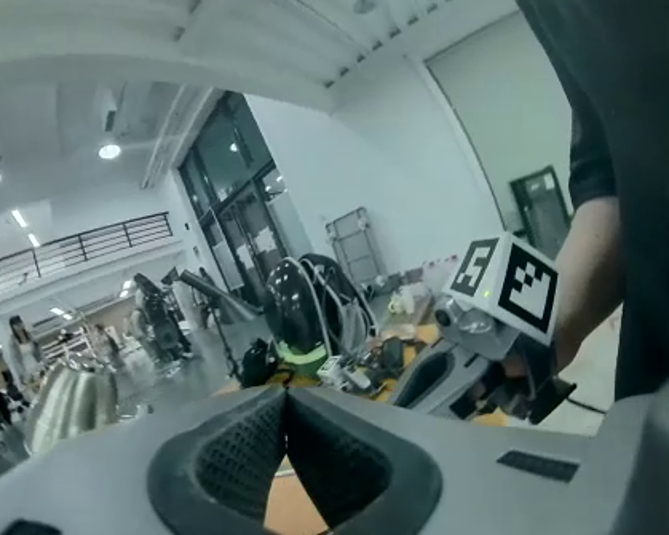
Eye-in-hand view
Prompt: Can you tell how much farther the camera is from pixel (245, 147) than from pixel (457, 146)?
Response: 1.5 metres

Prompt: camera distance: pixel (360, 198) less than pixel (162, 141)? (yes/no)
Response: yes

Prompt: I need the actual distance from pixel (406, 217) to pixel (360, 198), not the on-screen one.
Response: 0.6 metres

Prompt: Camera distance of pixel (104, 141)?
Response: 2.9 metres

